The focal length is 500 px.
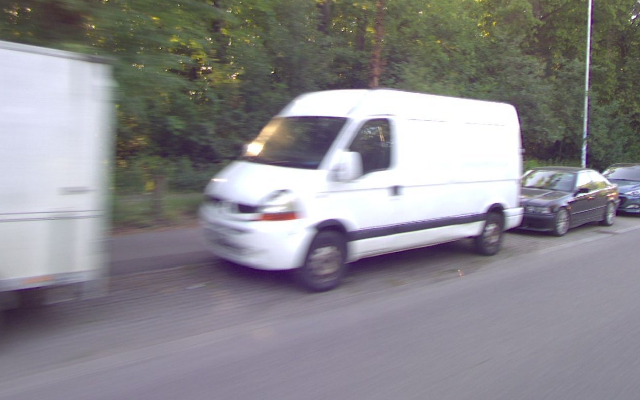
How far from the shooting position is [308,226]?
562cm

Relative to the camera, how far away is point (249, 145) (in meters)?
7.20

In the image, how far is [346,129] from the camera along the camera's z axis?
235 inches

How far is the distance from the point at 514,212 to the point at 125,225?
6.61 meters

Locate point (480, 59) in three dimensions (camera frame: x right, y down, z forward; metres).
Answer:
(9.06, -7.63, 27.81)

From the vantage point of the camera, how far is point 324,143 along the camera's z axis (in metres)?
5.99

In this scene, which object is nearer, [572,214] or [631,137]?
[572,214]

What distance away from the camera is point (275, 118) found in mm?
7189

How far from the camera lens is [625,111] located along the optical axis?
2930 centimetres

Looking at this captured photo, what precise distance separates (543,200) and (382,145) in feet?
16.8

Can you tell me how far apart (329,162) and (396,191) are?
1.16 metres

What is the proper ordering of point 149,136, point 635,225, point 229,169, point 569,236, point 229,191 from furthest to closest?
point 149,136 > point 635,225 > point 569,236 > point 229,169 > point 229,191

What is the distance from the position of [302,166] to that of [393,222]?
4.97 feet

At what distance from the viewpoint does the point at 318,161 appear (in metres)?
5.80

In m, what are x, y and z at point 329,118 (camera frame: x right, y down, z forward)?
(0.11, -0.99, 6.21)

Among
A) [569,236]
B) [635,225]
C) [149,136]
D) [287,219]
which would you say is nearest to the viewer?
[287,219]

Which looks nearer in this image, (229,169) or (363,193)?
(363,193)

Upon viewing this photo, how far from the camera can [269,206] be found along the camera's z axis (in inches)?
221

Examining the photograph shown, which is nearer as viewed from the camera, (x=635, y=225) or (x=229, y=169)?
(x=229, y=169)

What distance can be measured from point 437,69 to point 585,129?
274 inches

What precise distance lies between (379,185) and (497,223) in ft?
9.47

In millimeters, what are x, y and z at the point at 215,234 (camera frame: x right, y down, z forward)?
(-1282, 404, 6153)

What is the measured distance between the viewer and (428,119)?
6.90 meters
